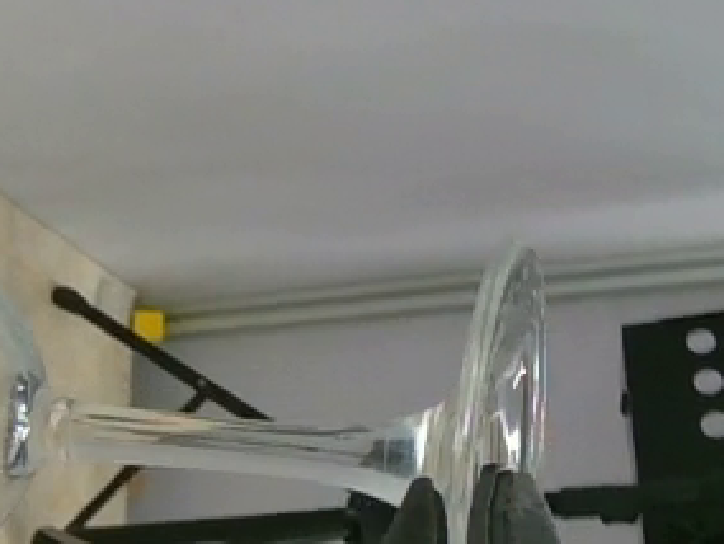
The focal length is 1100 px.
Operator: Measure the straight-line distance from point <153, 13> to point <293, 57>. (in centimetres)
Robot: 8.8 cm
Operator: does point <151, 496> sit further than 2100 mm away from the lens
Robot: no
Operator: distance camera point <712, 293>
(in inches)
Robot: 37.8 in
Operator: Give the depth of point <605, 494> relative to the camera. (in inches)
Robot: 27.7 in
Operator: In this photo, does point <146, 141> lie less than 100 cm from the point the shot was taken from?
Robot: yes
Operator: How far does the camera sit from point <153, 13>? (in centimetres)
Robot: 64.5 cm
